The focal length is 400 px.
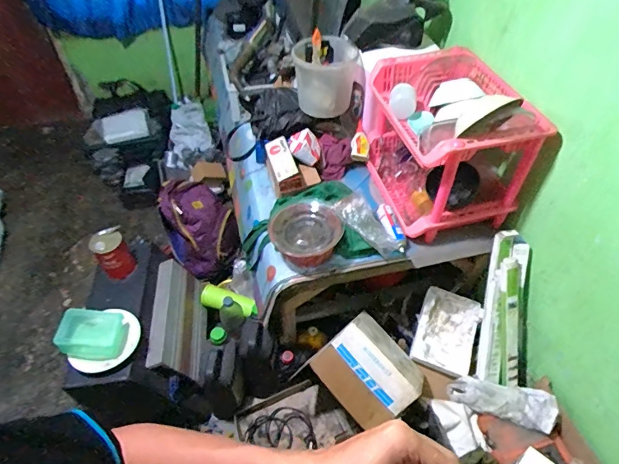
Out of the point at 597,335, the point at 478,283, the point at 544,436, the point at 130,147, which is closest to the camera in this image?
the point at 597,335

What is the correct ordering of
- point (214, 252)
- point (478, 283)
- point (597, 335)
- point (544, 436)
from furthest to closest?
point (214, 252), point (478, 283), point (544, 436), point (597, 335)

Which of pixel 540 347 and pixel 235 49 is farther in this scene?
pixel 235 49

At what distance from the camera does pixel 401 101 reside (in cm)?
112.7

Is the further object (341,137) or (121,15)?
(121,15)

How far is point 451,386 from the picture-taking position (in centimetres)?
124.3

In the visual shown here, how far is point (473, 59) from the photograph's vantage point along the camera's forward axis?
1148 millimetres

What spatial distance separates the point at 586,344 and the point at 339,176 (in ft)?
2.809

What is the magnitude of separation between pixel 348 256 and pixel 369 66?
616 millimetres

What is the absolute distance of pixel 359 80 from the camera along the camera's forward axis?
4.290 feet

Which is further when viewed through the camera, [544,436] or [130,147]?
[130,147]

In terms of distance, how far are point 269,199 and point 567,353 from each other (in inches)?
38.36

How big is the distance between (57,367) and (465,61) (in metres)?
1.837

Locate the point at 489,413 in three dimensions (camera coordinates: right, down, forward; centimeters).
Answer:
(52.1, 52.4, 116.7)

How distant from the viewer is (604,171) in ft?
2.940

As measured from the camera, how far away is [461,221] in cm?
116.3

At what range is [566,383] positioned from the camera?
111.6cm

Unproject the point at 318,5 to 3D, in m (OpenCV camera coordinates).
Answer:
(0.041, -1.005, 1.793)

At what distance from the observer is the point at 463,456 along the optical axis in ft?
3.619

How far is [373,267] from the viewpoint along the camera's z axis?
113.8 cm

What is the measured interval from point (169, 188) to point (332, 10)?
41.60 inches

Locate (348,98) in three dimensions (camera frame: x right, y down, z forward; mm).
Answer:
(129, -440, 1335)

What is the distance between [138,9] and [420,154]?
6.780 ft
